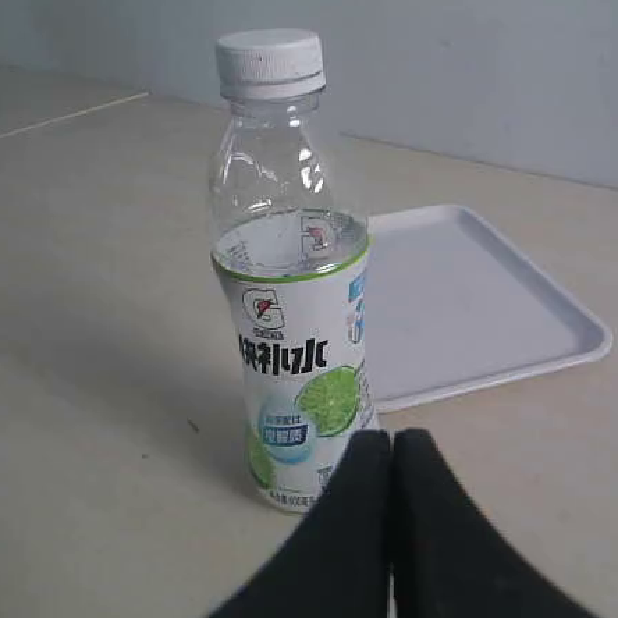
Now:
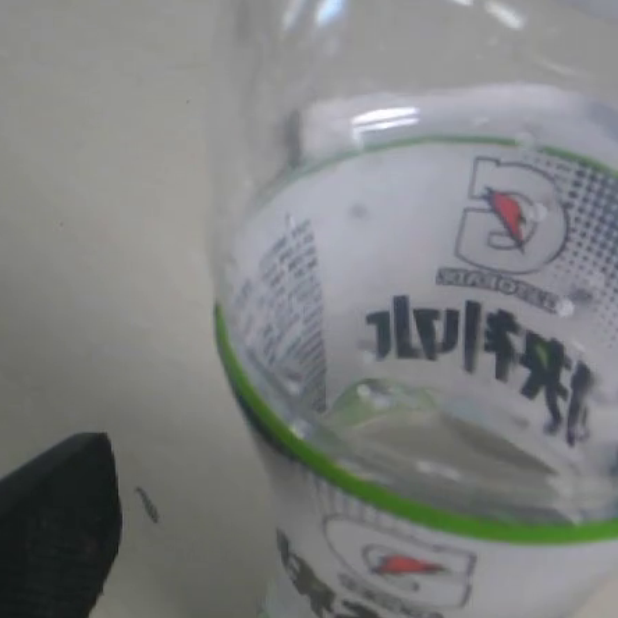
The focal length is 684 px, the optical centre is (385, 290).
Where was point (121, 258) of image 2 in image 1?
[172, 311]
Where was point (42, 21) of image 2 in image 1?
[113, 200]
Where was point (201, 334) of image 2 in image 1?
[217, 340]
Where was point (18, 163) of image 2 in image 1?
[109, 274]
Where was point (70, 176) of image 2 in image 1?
[139, 277]
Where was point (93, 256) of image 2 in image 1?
[156, 312]
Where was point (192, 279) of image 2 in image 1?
[212, 317]
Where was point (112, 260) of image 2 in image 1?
[167, 313]
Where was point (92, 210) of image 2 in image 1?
[154, 291]
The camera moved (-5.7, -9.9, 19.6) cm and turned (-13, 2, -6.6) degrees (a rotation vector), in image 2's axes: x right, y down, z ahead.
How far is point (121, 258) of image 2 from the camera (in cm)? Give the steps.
In image 1: (172, 311)
Lens distortion: small
Without the rotation = (172, 311) rotated by (13, -2, 6.6) degrees = (148, 126)
Shift in y = 126 - 258 = -132 px
Pixels from centre = 126 - 290 = -164 px
Depth = (focal length * move down - pixels from centre * move ahead) / shift = (684 * (-9.9) - (-164) * 19.6) / (-132) = (-6771.6 - (-3214.4)) / (-132) = -3557.2 / (-132) = 26.9 cm
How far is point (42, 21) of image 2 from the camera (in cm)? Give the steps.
In image 1: (113, 200)
Lens distortion: small
Without the rotation = (113, 200) rotated by (13, -2, 6.6) degrees = (89, -4)
Shift in x = 89 - 42 = 47 px
Pixels from centre = 89 - 385 = -296 px
Depth = (focal length * move right - pixels from centre * move ahead) / shift = (684 * (-5.7) - (-296) * 19.6) / 47 = (-3898.8 - (-5801.6)) / 47 = 1902.8 / 47 = 40.5 cm
